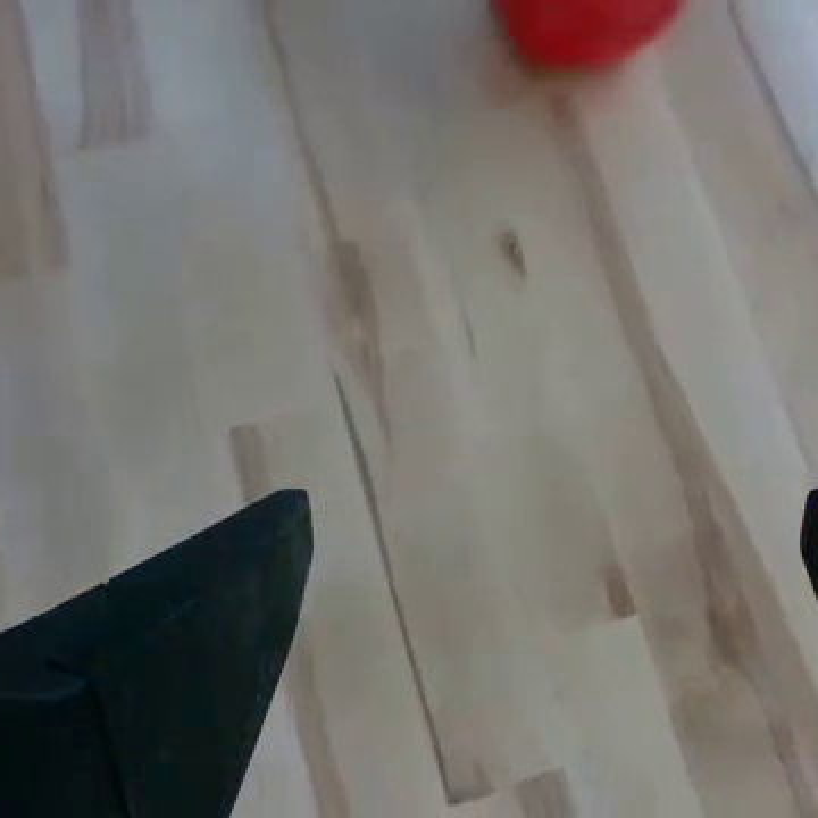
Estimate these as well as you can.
For alignment with the red pepper, how much vertical motion in the tool frame does the gripper need? Use a full sentence.

Viewed through the wrist-mounted camera, the red pepper is displaced vertically from the gripper's boresight by 0.095 meters up.

Along the line the hand is pointing, how far ahead of the fingertips does the red pepper lie? Use a full sentence.

For the fingertips to be even with the red pepper, the arm must advance 0.258 meters.

